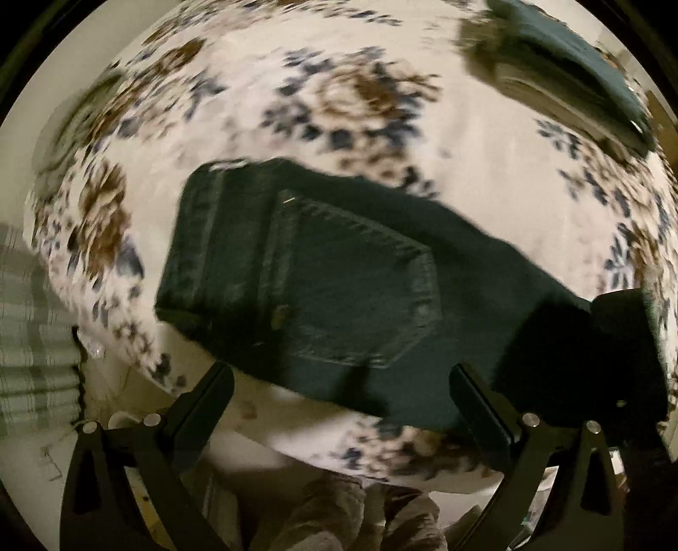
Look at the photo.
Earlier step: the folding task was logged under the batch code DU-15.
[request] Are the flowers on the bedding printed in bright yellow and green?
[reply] No, they are brown and blue.
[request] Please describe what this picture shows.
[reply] A wide-angle view from above shows a folded pair of dark jeans on a floral-patterned surface, with black gripper jaws at the lower edge and folded fabric in the upper right corner.
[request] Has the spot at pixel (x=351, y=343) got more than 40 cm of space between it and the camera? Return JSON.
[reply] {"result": false}
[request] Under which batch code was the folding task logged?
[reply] DU-15
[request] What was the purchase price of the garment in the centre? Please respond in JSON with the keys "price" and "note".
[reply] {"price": null, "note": "The price cannot be determined from the photo."}
